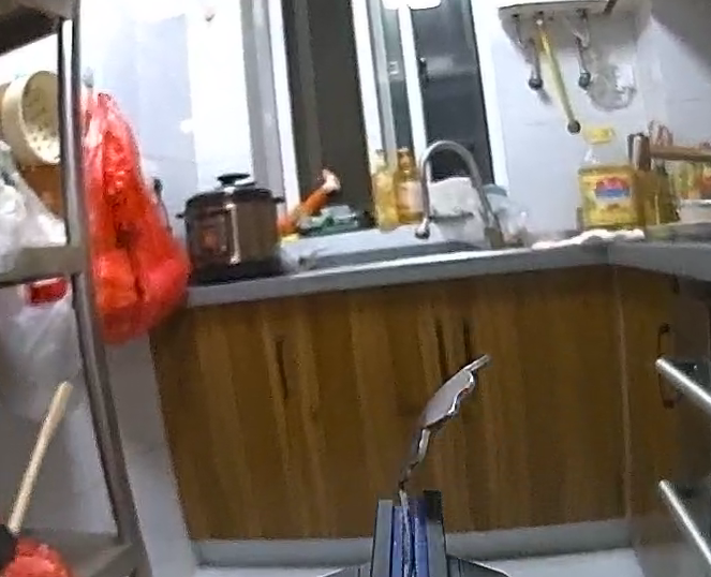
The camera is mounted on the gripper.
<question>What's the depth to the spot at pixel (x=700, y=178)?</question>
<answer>1.6 m</answer>
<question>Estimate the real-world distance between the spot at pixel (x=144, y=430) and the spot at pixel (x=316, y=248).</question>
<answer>0.8 m</answer>
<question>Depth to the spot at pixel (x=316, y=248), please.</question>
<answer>2.1 m</answer>
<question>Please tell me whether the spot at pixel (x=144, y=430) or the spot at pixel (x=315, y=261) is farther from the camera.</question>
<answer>The spot at pixel (x=315, y=261)</answer>
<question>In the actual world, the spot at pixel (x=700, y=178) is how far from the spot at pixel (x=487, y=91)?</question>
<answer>0.8 m</answer>
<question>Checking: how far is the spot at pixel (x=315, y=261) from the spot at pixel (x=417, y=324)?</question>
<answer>0.6 m</answer>
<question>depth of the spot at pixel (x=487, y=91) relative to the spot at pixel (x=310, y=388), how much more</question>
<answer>0.5 m</answer>
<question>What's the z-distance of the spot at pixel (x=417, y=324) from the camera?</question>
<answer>1.6 m</answer>
